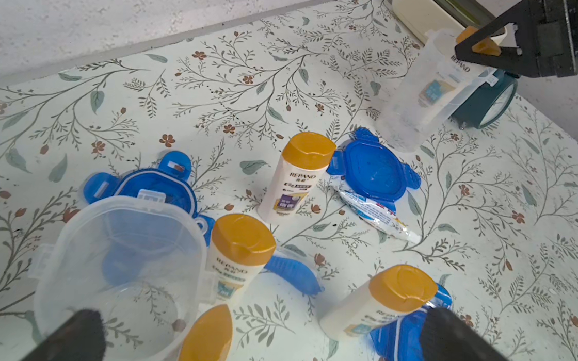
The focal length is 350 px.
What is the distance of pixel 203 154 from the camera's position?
38.0 centimetres

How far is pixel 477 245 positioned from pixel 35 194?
47.2 cm

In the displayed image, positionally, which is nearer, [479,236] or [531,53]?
[531,53]

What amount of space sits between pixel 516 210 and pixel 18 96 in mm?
616

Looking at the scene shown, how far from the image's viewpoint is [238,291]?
0.903ft

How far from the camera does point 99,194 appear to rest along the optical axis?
0.323 m

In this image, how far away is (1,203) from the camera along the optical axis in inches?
11.70

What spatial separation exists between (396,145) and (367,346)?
0.780 feet

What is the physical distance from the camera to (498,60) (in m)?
0.346

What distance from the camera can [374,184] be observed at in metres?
0.419

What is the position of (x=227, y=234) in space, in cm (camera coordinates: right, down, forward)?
(-4.0, 3.0, 22.4)

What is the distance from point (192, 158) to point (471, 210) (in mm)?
350

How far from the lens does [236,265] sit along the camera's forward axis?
239 millimetres

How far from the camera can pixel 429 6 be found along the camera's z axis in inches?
24.10

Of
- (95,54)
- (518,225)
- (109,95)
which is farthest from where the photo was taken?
(518,225)

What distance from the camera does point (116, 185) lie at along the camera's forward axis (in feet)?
1.091

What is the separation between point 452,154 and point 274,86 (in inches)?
10.50

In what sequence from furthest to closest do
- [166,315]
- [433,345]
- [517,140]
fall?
[517,140] → [166,315] → [433,345]

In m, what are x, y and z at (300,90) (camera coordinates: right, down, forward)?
(0.014, -0.119, 0.472)

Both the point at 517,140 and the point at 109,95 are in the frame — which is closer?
the point at 109,95

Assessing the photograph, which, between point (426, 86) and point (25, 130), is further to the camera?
point (426, 86)

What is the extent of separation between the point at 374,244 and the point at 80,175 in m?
0.307

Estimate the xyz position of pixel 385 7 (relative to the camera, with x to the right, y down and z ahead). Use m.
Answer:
(0.188, -0.318, 0.648)
